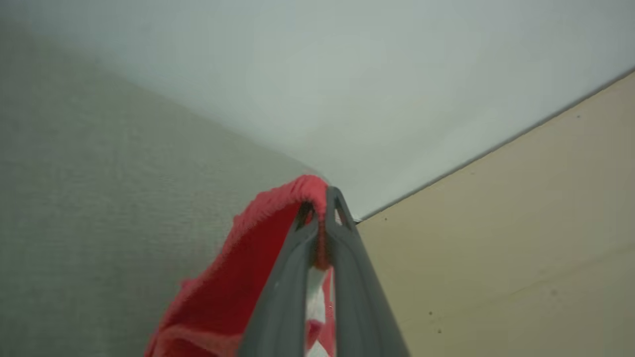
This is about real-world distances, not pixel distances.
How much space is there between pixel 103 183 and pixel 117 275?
83 millimetres

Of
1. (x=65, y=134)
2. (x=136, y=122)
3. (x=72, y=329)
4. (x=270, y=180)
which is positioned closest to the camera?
(x=72, y=329)

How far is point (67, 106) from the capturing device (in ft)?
0.686

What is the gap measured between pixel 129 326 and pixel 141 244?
0.213 feet

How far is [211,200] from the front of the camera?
30.3 cm

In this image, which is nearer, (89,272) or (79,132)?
(89,272)

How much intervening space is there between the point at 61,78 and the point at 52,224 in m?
0.159

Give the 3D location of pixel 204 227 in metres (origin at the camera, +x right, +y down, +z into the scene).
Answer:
(-0.130, 0.043, 0.270)

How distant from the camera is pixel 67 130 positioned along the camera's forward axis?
198 mm

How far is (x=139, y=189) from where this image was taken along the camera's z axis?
0.227 metres

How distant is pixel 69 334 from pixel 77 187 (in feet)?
0.357

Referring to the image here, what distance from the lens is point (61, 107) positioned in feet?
0.667

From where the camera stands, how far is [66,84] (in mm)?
219

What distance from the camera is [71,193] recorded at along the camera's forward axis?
0.177 metres

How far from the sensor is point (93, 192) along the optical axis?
191 millimetres

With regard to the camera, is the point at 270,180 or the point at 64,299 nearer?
the point at 64,299

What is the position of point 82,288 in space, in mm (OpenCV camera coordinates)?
(-161, 68, 154)

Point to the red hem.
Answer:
[298, 191]
